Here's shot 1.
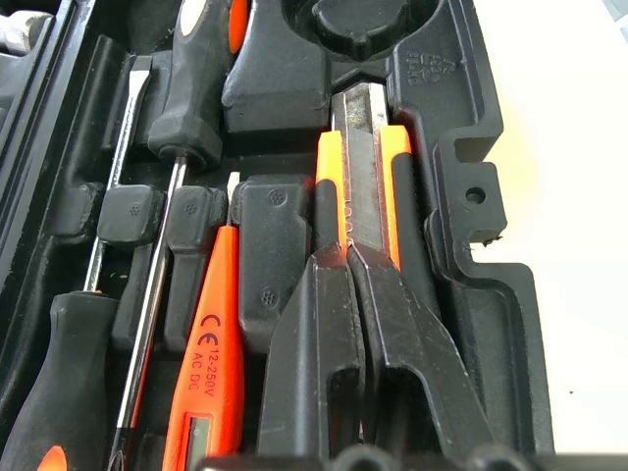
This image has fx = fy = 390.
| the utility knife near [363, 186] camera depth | 0.113 meters |
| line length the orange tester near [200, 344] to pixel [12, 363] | 0.056 meters |
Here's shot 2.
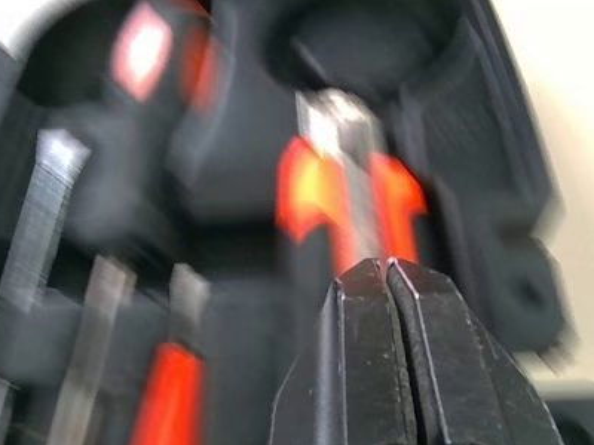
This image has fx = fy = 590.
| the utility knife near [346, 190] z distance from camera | 0.120 meters |
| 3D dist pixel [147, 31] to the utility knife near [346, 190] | 0.090 meters |
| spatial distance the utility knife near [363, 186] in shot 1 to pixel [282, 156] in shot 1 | 0.038 meters |
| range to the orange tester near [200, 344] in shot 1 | 0.099 meters |
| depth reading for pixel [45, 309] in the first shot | 0.113 meters |
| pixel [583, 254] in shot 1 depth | 0.114 meters |
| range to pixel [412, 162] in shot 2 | 0.136 meters |
